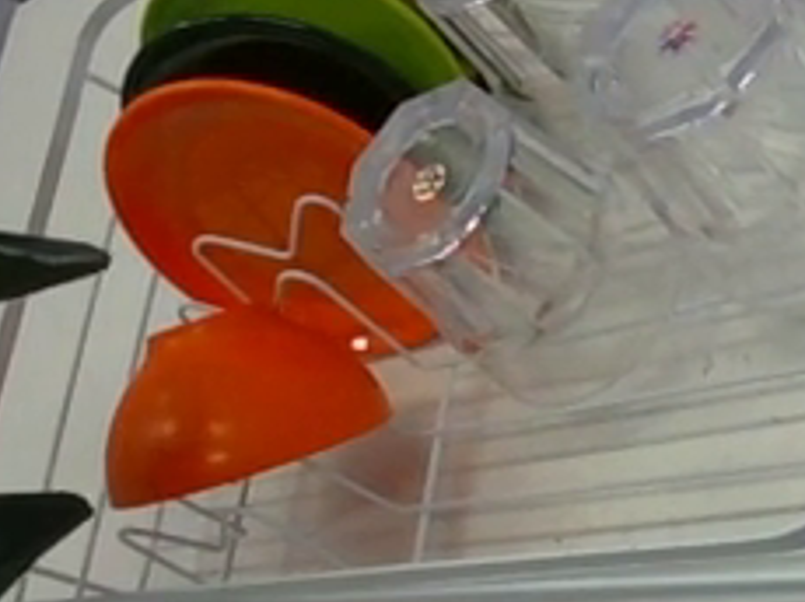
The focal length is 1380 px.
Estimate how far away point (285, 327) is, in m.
0.500
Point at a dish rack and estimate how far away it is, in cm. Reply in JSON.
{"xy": [785, 446], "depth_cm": 42.9}
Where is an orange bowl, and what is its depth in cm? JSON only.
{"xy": [243, 393], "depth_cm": 47.4}
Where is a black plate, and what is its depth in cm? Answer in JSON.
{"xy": [281, 54], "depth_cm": 49.2}
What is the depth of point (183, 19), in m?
0.521
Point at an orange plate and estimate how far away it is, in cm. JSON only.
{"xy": [211, 159], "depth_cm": 52.3}
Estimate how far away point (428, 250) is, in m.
0.416
